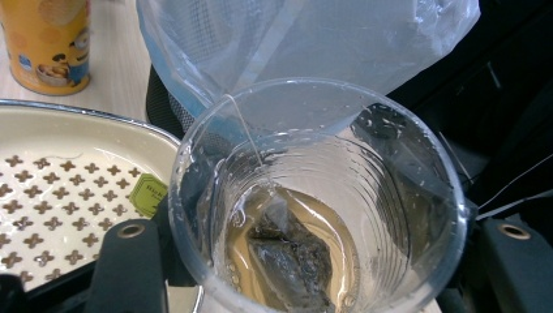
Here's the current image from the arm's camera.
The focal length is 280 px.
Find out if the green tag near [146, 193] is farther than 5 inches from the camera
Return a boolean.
true
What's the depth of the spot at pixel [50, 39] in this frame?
9.8 inches
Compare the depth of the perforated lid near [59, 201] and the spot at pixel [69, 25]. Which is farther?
the spot at pixel [69, 25]
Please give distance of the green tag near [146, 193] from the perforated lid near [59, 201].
1.8 inches
